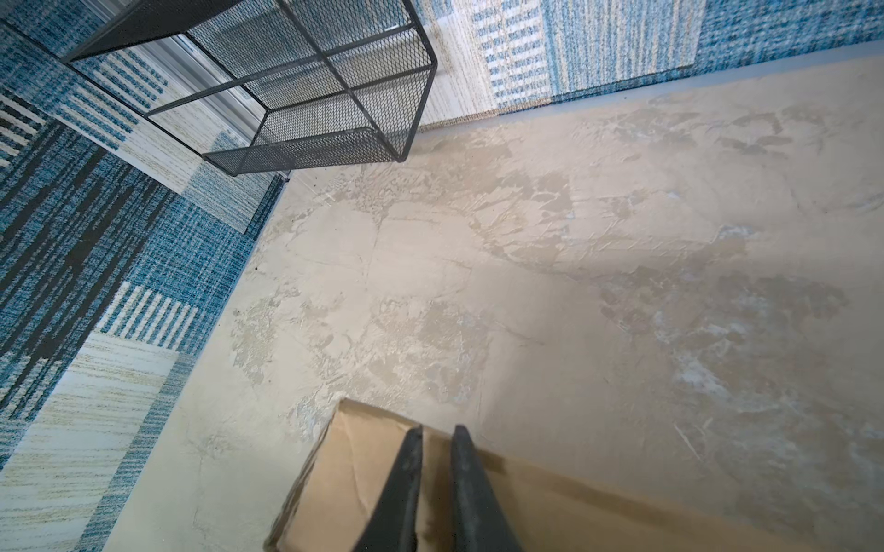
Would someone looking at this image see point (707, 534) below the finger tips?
Yes.
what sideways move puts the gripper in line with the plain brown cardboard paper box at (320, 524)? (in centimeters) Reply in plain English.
The side-to-side move that centers the gripper on the plain brown cardboard paper box at (320, 524) is 4 centimeters left.
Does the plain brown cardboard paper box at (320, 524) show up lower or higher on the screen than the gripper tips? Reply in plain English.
In the picture, the plain brown cardboard paper box at (320, 524) appears lower than the gripper tips.
